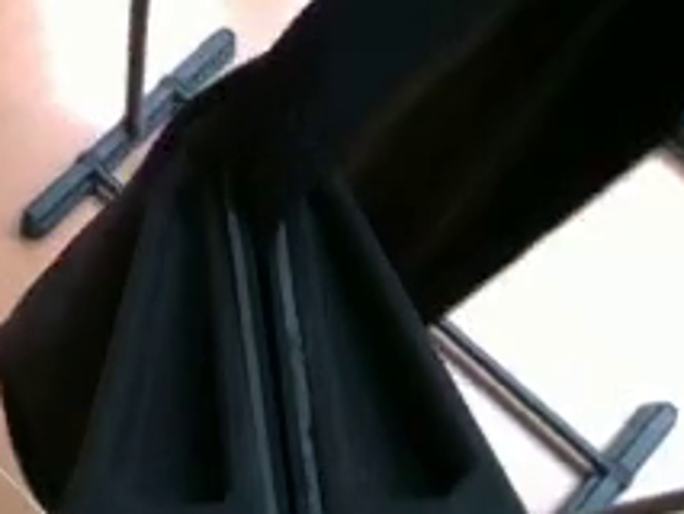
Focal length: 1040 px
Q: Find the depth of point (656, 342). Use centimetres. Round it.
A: The z-distance from the camera to point (656, 342) is 140 cm.
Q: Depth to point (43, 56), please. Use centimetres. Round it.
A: Point (43, 56) sits 138 cm from the camera.
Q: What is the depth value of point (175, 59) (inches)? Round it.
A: In this image, the depth of point (175, 59) is roughly 55 in.
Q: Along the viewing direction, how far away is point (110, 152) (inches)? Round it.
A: From the viewpoint of this photo, point (110, 152) is 52 in away.
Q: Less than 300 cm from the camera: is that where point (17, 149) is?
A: yes
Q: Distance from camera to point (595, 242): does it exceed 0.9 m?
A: yes
